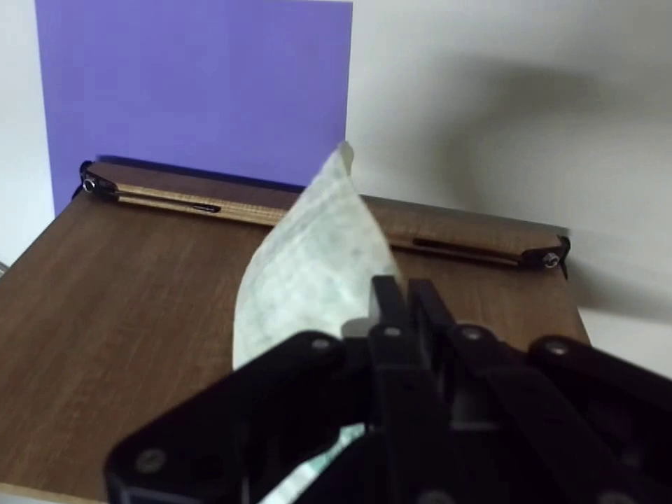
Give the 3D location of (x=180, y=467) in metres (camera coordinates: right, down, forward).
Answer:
(-0.025, 0.035, 0.082)

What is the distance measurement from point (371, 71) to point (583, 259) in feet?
0.78

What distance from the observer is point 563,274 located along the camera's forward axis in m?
0.42

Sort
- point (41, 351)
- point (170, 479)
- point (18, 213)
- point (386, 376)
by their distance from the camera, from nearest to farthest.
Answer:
point (170, 479) → point (386, 376) → point (41, 351) → point (18, 213)

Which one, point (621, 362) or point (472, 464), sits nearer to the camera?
point (472, 464)

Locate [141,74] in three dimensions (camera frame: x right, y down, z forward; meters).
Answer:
(-0.161, -0.147, 0.419)

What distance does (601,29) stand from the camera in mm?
396

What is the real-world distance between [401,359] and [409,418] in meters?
0.03

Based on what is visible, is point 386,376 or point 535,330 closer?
point 386,376

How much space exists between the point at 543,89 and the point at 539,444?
15.11 inches

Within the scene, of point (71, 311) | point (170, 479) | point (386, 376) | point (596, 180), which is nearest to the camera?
point (170, 479)

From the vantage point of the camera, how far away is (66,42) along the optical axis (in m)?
0.41

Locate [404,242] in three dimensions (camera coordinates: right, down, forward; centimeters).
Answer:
(5.2, -0.7, 40.1)

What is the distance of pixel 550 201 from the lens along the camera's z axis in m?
0.43

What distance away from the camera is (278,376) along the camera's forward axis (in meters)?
0.11

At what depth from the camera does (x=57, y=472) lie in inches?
9.41

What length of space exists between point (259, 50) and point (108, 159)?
16.3 centimetres

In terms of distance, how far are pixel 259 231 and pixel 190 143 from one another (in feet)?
0.34

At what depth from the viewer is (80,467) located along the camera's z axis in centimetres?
24.2

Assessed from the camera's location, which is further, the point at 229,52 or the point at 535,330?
the point at 229,52

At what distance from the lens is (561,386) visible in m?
0.12

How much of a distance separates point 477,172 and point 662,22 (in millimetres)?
166

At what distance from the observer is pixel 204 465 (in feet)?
0.28
